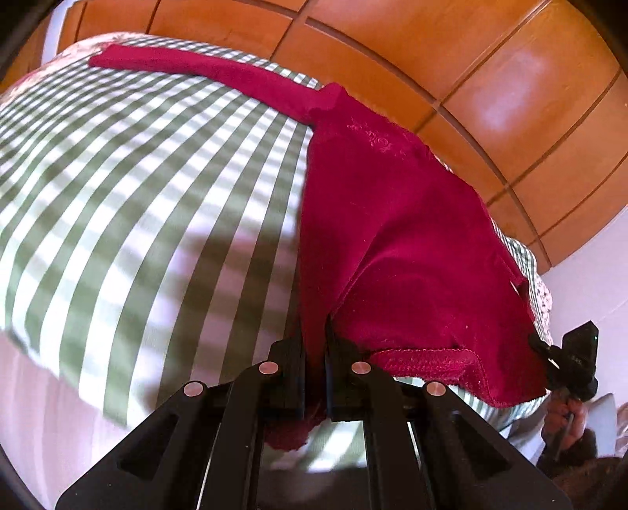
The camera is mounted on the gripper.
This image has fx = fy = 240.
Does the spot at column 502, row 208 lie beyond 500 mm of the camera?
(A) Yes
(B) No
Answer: A
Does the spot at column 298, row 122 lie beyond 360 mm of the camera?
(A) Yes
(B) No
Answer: B
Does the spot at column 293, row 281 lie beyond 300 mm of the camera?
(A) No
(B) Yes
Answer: A
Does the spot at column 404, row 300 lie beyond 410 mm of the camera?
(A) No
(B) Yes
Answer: A
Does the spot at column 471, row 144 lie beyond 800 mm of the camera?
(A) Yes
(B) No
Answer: B
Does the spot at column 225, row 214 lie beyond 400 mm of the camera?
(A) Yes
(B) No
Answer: B
